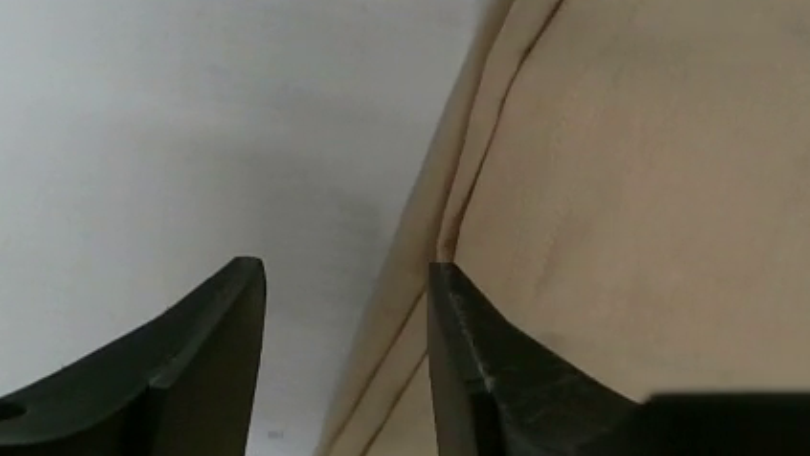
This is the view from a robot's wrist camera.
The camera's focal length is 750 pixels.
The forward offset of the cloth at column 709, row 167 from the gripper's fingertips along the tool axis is 0.035 m.
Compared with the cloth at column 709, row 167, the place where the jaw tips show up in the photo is lower.
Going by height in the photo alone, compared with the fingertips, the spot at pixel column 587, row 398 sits lower.
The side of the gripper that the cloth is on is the right.
